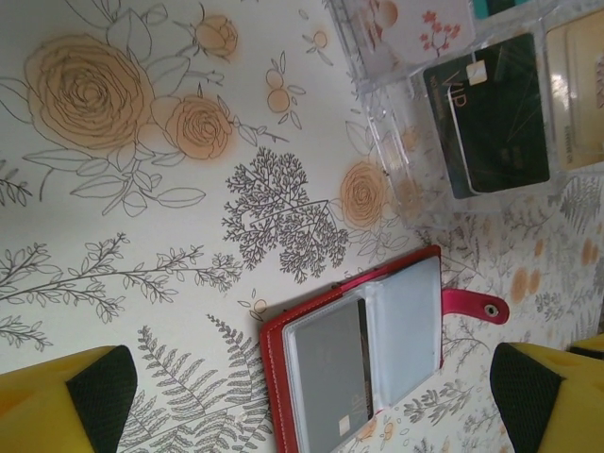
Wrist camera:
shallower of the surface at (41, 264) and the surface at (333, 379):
the surface at (41, 264)
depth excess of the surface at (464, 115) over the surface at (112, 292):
6.6 cm
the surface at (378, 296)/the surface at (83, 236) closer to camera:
the surface at (83, 236)
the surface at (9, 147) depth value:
11.8 cm
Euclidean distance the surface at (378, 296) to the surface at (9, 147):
19.3 cm
